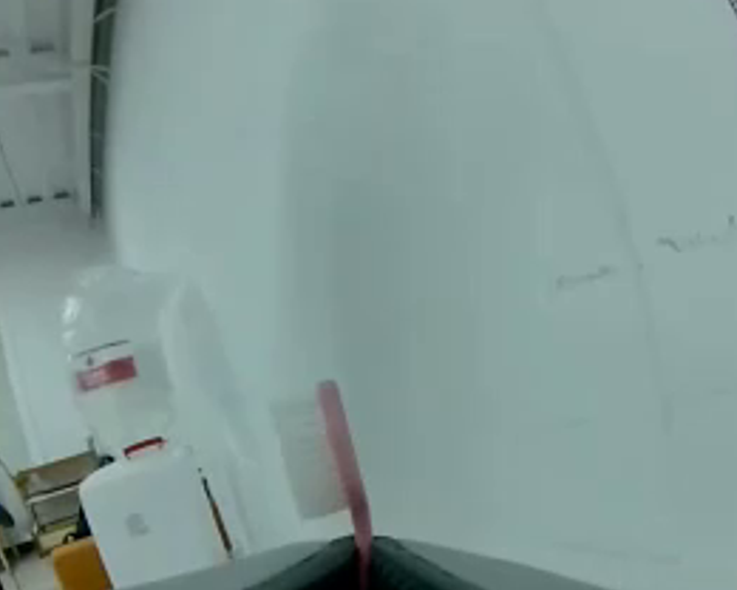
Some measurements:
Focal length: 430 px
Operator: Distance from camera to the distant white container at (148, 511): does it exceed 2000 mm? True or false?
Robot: False
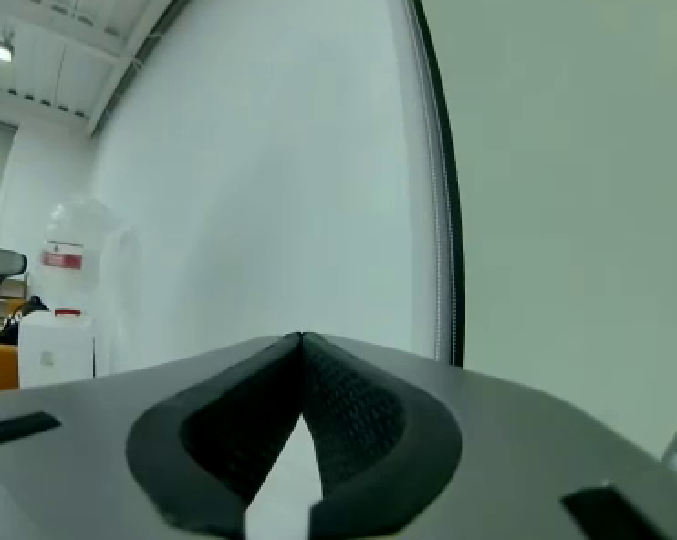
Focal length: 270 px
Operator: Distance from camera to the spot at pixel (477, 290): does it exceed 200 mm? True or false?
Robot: True
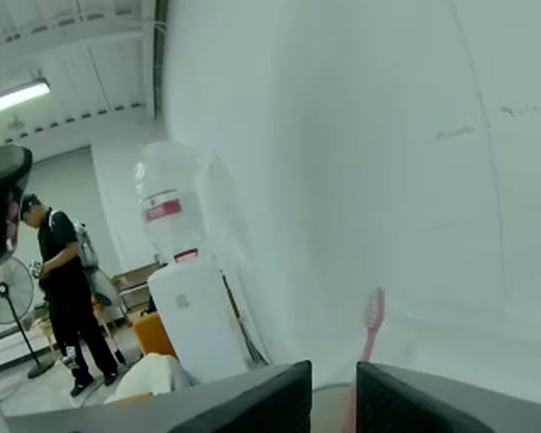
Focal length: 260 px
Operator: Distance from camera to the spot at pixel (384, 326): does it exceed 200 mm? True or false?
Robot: True
